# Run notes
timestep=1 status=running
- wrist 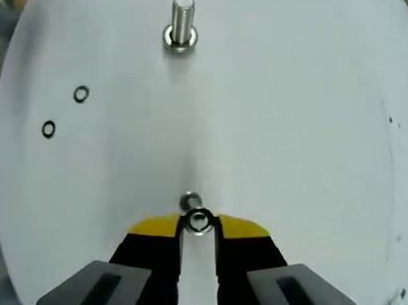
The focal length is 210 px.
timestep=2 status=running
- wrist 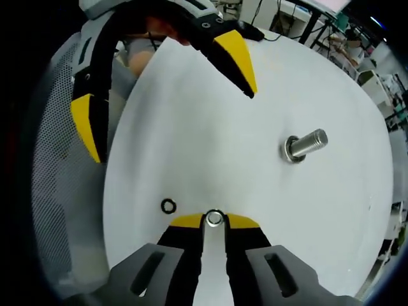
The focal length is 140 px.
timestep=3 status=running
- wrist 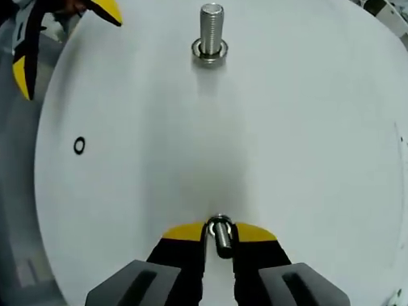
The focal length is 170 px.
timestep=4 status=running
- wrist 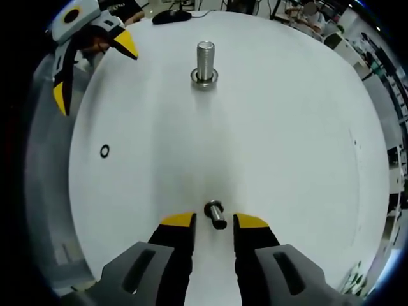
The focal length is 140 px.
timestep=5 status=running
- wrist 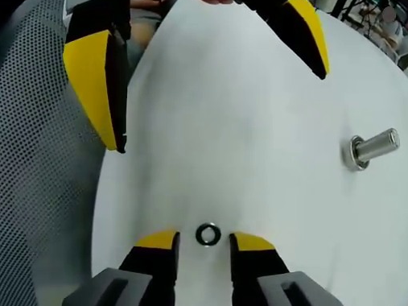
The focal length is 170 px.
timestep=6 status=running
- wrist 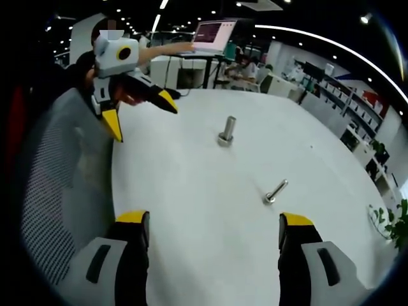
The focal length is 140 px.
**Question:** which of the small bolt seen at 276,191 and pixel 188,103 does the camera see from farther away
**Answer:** pixel 188,103

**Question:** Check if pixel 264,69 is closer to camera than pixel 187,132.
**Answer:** no

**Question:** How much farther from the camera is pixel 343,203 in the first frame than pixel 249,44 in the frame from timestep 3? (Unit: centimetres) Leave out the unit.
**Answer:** 5

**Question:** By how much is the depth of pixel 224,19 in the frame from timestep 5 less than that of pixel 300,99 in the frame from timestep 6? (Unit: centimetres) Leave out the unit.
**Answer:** 286

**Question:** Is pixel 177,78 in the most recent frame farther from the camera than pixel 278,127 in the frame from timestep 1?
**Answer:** yes

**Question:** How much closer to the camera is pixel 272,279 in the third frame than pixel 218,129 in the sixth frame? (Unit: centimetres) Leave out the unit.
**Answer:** 30

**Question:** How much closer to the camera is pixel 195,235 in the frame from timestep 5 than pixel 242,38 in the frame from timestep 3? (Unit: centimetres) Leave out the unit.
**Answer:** 5

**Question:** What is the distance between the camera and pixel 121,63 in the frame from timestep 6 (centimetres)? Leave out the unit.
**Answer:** 15

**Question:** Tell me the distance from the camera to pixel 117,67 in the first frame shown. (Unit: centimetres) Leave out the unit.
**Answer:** 19

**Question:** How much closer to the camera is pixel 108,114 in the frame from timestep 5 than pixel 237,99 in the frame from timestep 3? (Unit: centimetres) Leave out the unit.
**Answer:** 10

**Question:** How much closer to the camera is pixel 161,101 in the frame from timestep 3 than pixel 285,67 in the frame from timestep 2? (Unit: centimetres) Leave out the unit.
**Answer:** 4

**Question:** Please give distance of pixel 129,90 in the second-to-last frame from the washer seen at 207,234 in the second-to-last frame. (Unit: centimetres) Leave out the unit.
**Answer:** 15

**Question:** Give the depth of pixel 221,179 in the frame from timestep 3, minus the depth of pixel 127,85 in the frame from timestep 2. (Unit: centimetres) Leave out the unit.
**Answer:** -4

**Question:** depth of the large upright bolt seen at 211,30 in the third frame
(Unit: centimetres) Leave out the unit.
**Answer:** 11

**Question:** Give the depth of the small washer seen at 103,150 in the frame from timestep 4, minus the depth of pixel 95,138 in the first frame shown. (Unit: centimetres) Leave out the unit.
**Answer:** -4

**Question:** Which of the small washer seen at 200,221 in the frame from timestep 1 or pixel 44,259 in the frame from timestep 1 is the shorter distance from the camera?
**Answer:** small washer seen at 200,221 in the frame from timestep 1

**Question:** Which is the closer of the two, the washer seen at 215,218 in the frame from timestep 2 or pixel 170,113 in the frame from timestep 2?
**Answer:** washer seen at 215,218 in the frame from timestep 2

